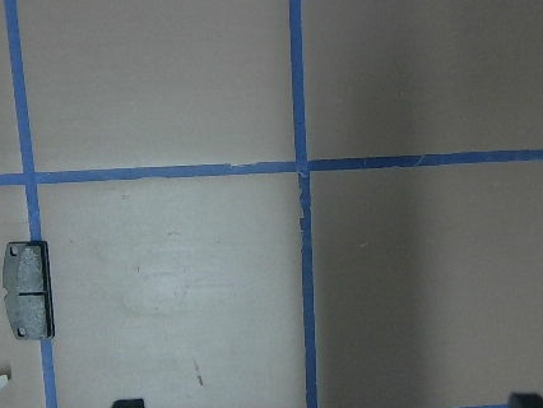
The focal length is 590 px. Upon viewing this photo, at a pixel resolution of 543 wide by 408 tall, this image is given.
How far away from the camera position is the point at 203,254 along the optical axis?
532 mm

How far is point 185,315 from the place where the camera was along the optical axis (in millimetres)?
540

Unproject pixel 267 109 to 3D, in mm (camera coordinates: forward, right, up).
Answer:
(512, -4, 83)

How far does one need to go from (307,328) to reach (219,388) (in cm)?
9.9

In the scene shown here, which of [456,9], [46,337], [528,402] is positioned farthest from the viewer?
[46,337]

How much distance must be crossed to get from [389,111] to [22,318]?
37.5 cm

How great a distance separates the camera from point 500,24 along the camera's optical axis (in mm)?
504

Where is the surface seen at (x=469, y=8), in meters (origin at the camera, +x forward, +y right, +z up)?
(0.501, 0.169, 0.167)

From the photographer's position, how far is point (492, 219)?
0.530 meters

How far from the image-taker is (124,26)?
500 mm

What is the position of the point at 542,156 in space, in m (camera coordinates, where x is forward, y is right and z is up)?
(0.521, 0.240, 0.042)

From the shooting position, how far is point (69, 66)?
0.505 metres

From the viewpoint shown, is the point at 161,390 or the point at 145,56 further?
the point at 161,390

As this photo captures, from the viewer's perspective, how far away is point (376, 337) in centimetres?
54.5

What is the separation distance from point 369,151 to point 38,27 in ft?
0.988

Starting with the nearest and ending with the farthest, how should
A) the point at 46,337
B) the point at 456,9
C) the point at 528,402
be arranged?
the point at 528,402, the point at 456,9, the point at 46,337

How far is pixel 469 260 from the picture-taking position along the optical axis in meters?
0.535

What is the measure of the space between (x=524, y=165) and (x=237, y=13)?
284mm

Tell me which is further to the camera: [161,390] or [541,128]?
[161,390]

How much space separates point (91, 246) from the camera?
0.529 m

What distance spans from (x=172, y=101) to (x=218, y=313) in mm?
194

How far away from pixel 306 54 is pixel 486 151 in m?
0.180
